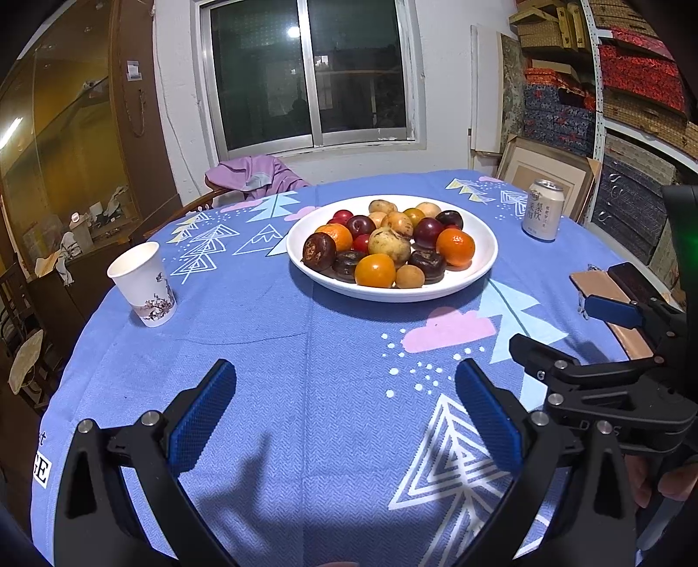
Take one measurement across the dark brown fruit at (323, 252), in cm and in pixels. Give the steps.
True size ~ 3.6 cm
Edges: (302, 252), (336, 252)
Size in pixels = 336 - 302 = 34 px
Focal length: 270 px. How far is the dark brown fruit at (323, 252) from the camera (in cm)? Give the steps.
Distance from the camera = focal length * true size / size in pixels = 270 * 3.6 / 34 = 28.6 cm
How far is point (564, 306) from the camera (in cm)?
22.2
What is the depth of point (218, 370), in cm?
9.5
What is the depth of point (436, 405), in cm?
17.0
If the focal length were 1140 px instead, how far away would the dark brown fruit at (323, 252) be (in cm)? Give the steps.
Distance from the camera = focal length * true size / size in pixels = 1140 * 3.6 / 34 = 120.7 cm
